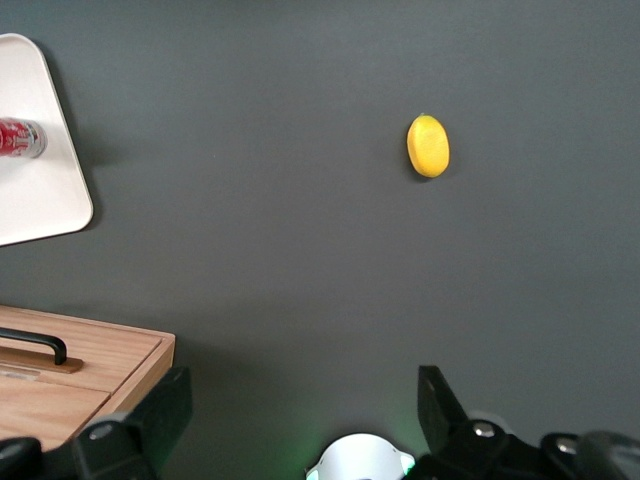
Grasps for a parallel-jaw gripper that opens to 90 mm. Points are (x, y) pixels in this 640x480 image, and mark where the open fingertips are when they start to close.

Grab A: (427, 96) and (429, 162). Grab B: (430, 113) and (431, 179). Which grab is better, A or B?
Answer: B

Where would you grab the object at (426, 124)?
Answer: [[396, 152], [451, 147]]

